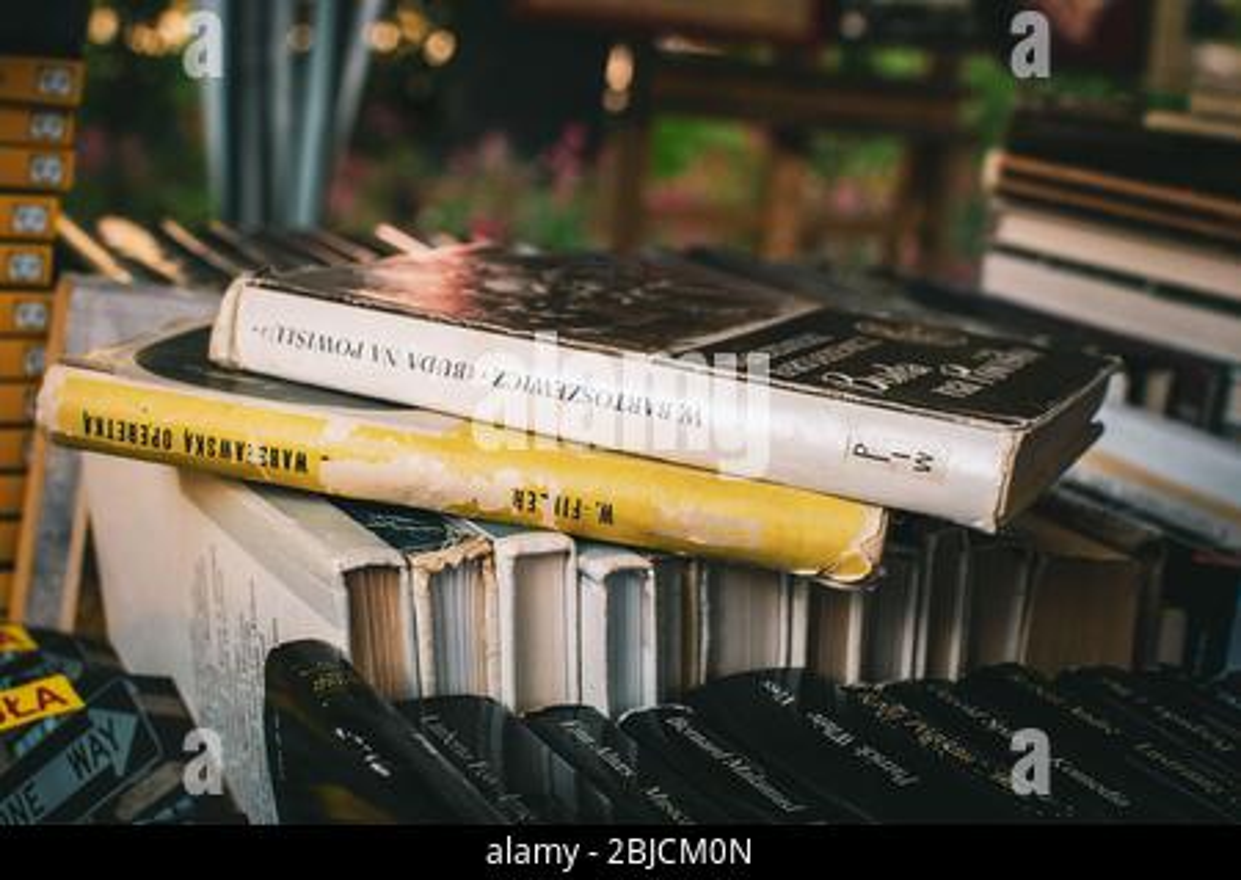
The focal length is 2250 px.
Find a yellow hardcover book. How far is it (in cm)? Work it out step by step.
Location: (437, 459)
Opposite edges: (48, 384), (875, 550)
Size in pixels = sqrt((875 - 48)**2 + (550 - 384)**2) = 843 px
Real size ~ 18.3 cm
Distance from the camera = focal length * real size / size in pixels = 2250 * 18.3 / 843 = 48.8 cm
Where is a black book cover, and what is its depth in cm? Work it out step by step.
Location: (715, 329)
Opposite edges: (252, 280), (1112, 371)
Size in pixels = sqrt((1112 - 252)**2 + (371 - 280)**2) = 865 px
Real size ~ 20.2 cm
Distance from the camera = focal length * real size / size in pixels = 2250 * 20.2 / 865 = 52.5 cm
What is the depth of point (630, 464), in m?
0.485
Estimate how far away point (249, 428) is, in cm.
49.6
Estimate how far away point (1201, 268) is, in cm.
66.9
